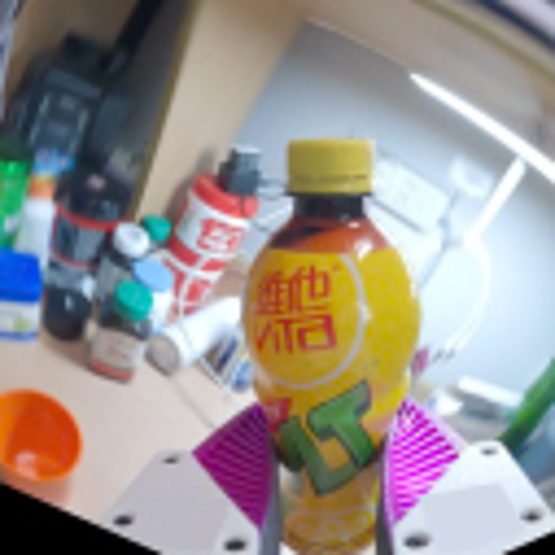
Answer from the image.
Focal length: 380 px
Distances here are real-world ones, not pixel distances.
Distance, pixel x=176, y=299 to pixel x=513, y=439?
21.0 inches
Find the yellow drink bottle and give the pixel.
x=329, y=356
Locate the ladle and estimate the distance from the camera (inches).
ladle not visible
